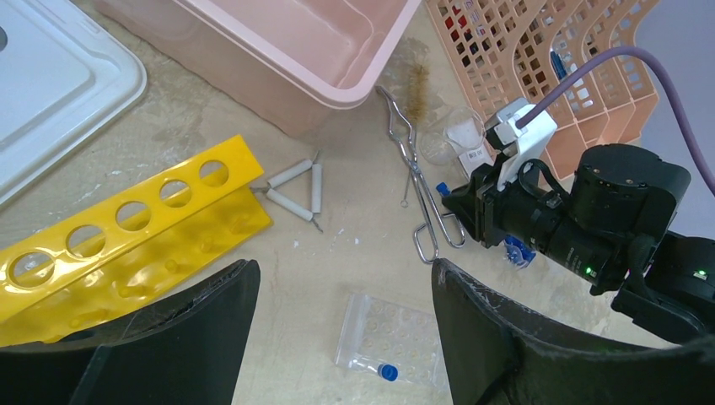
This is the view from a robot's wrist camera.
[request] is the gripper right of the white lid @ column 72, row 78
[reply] yes
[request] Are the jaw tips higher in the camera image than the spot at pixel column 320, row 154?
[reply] no
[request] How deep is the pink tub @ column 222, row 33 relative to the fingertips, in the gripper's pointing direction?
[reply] 189 mm
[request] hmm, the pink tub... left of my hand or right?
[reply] left
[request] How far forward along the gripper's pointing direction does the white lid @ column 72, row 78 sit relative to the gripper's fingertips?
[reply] 222 mm
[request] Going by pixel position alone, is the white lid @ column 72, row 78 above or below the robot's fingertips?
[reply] above
